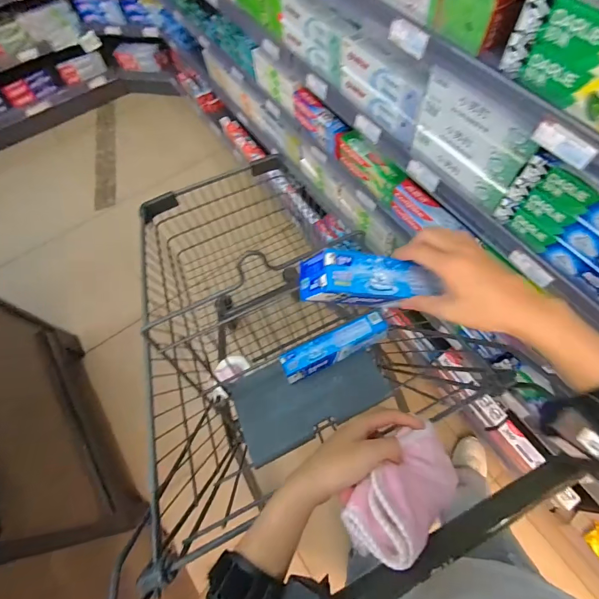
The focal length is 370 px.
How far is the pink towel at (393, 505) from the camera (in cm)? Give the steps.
Endpoints: (431, 424), (355, 549)
True size ≈ 14.2 cm
Size in pixels = √((431 − 355)² + (549 − 424)²) = 146 px
Distance = focal length × true size / size in pixels = 370 × 14.2 / 146 = 36.0 cm
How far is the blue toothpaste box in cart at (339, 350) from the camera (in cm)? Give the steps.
Endpoints: (283, 371), (386, 321)
True size ≈ 21.1 cm
Size in pixels = √((386 − 283)² + (371 − 321)²) = 114 px
Distance = focal length × true size / size in pixels = 370 × 21.1 / 114 = 68.5 cm
